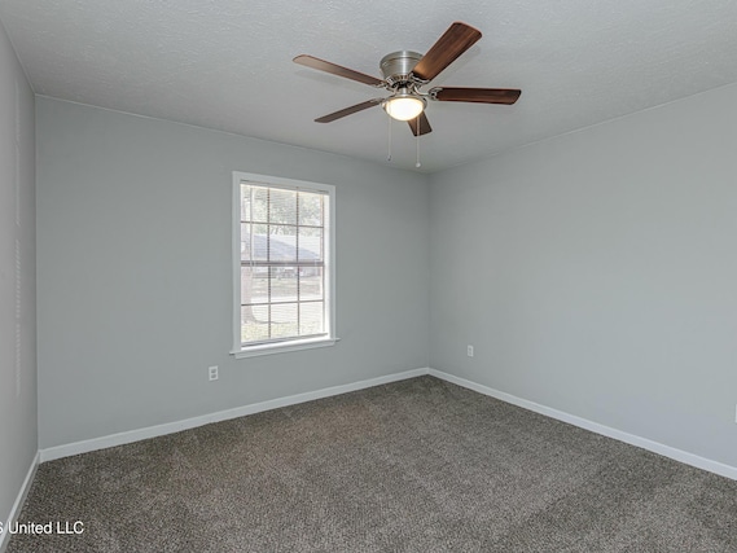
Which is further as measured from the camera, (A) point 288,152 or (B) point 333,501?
(A) point 288,152

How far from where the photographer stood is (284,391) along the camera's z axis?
3811mm

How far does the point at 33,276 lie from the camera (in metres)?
2.65

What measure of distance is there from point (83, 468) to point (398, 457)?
206cm

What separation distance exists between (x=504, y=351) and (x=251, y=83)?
3.13 metres

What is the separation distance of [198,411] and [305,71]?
273 centimetres

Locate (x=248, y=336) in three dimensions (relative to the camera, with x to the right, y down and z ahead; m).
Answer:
(-1.08, 0.54, 3.66)

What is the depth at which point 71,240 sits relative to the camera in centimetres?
287

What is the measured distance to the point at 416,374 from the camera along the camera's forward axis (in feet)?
15.4

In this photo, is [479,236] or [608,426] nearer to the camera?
[608,426]

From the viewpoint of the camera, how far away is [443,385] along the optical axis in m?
4.36

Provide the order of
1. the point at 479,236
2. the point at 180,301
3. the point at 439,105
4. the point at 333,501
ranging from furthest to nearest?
the point at 479,236, the point at 180,301, the point at 439,105, the point at 333,501

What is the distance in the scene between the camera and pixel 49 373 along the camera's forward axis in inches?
111

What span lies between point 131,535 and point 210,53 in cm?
248

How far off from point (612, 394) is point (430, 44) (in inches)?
111

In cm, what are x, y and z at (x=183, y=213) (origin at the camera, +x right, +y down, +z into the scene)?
(-148, -51, 328)

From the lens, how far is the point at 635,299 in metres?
2.90

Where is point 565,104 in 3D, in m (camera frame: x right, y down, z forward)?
(1.36, -1.19, 2.72)

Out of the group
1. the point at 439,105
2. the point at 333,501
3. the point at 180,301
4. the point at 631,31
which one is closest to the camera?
the point at 631,31

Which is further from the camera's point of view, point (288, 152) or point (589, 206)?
point (288, 152)

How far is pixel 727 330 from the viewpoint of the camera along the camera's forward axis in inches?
96.0

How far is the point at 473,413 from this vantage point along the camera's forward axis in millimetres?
3550

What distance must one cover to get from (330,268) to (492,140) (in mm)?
1928
